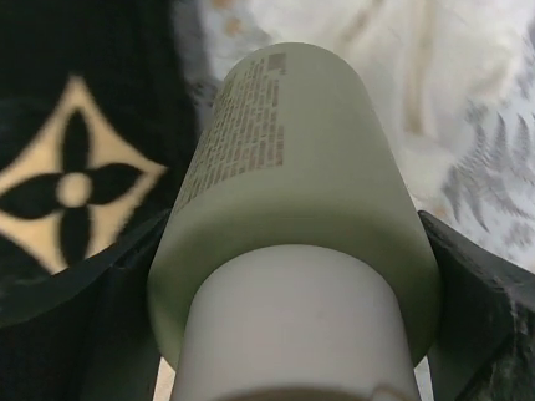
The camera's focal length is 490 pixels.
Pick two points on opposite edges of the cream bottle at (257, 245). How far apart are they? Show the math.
Physical size ~ 5.8 cm
Edge pixels: (159, 245), (428, 245)
Size in pixels = 428 - 159 = 269 px
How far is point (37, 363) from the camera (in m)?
0.06
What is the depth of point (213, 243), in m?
0.10
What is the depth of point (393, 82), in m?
0.40
